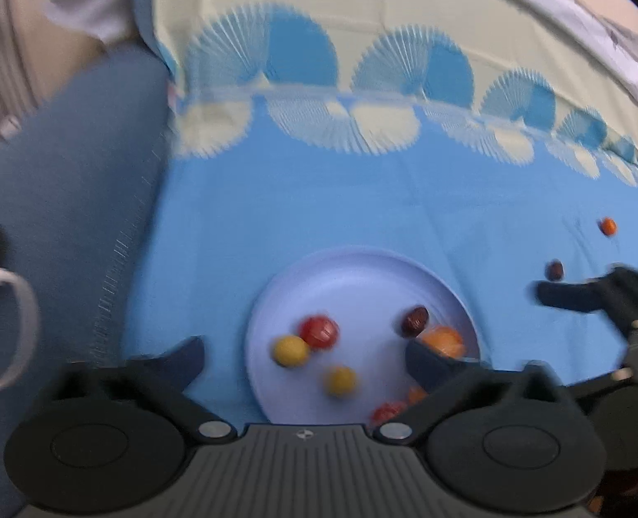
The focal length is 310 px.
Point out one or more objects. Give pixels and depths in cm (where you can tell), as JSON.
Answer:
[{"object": "small orange fruit", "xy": [607, 226]}, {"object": "lilac plate", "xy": [357, 256], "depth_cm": 29.5}, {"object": "dark date", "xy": [555, 270], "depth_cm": 31.9}, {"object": "yellow fruit", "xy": [339, 382], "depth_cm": 22.6}]

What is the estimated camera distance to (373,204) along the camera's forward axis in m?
0.379

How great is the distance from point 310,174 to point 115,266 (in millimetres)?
271

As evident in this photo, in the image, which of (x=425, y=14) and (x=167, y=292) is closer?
(x=167, y=292)

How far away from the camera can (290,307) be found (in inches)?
10.44

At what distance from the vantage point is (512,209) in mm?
398

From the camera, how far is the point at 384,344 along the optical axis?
256 millimetres

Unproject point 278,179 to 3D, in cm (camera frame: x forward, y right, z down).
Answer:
(39.5, -5.4, -10.5)

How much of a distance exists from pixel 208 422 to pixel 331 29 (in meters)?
0.569

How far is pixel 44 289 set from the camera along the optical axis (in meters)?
0.139

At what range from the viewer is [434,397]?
7.2cm

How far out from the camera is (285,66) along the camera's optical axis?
1.489 feet

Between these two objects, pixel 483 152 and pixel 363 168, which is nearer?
pixel 363 168

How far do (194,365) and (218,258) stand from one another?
0.202 meters

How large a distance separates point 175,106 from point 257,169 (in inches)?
7.97

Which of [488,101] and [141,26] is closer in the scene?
[141,26]

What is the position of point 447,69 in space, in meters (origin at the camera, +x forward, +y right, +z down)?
(0.496, 0.261, -0.382)

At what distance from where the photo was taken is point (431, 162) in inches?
17.61
